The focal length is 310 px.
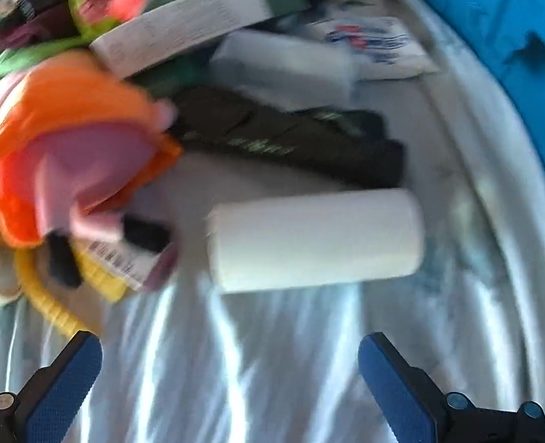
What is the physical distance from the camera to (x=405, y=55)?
0.690 feet

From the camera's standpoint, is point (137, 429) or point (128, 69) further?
point (128, 69)

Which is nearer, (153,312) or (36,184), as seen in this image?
(36,184)

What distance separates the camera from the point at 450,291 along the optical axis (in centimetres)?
15.9

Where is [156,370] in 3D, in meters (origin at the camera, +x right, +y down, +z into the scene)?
(-0.062, 0.081, 0.148)

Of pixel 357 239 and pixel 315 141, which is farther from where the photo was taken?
pixel 315 141

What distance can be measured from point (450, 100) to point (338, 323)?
0.186 m

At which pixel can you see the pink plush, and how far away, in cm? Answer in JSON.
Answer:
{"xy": [69, 150], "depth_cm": 12.8}

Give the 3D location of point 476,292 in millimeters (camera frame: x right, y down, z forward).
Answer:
(125, 40, 157)

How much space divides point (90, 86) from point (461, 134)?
239mm

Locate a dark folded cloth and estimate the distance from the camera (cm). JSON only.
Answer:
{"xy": [298, 139], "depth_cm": 17.6}

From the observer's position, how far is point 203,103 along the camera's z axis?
0.184 metres

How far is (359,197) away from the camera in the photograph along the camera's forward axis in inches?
5.73

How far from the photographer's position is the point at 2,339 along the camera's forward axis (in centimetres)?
15.1

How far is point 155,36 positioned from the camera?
160mm

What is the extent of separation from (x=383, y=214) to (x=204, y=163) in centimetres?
11.5

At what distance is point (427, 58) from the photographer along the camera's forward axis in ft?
0.683

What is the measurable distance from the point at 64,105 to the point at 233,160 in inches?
4.23

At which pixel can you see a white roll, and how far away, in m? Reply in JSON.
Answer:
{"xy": [318, 241], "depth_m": 0.135}

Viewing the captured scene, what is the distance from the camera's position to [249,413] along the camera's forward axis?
13.9cm

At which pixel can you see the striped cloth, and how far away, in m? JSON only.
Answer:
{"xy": [237, 429], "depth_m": 0.136}

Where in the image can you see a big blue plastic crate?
[542,48]
